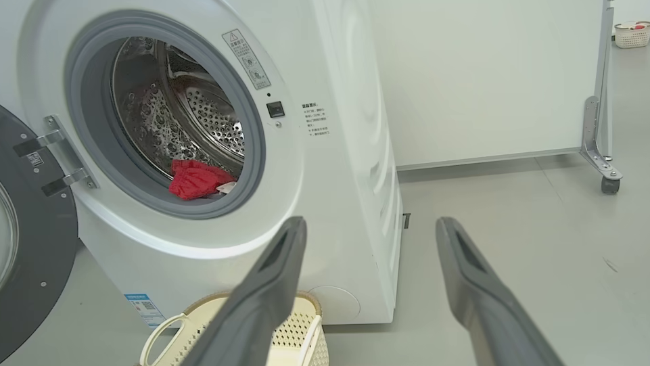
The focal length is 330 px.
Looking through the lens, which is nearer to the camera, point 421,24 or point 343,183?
point 343,183

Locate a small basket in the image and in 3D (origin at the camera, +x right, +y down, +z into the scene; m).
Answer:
(633, 34), at (2.047, -1.004, 2.054)

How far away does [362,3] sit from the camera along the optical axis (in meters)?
0.701

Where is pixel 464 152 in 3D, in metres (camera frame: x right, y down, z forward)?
(0.435, -0.096, 1.014)

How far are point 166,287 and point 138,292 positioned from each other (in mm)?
77

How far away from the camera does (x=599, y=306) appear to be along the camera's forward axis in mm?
512

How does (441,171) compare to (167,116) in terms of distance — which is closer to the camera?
(167,116)

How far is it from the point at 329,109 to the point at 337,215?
0.157 m

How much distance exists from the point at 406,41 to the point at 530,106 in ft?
1.288

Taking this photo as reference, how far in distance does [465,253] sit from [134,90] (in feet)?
2.455

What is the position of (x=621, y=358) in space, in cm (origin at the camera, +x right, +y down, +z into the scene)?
(44.9, 26.3, 41.8)

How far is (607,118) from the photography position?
86.4cm

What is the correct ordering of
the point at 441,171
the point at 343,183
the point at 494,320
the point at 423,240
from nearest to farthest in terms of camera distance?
the point at 494,320, the point at 343,183, the point at 423,240, the point at 441,171

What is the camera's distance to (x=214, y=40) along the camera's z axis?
454 mm

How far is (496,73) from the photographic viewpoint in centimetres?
89.4

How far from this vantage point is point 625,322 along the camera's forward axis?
46.7 centimetres

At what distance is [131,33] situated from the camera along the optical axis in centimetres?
47.3

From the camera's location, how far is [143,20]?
1.517ft
